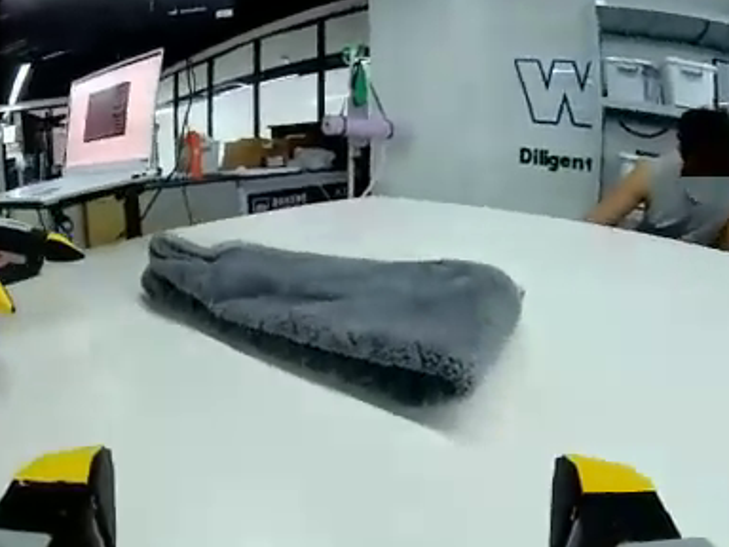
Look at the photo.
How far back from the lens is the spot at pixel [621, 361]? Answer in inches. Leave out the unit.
11.5
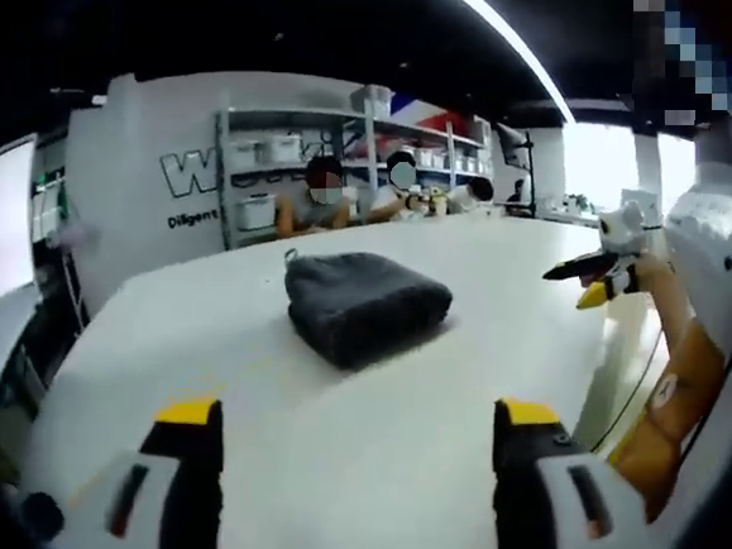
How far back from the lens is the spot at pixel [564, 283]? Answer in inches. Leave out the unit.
18.0
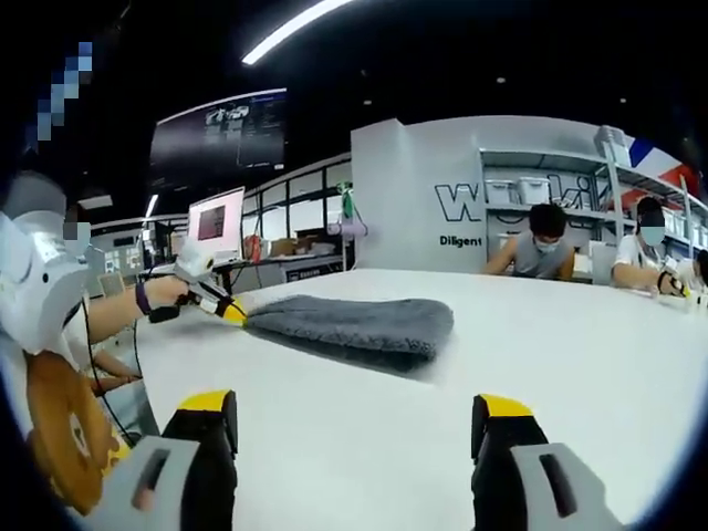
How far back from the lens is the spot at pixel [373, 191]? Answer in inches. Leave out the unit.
110.1
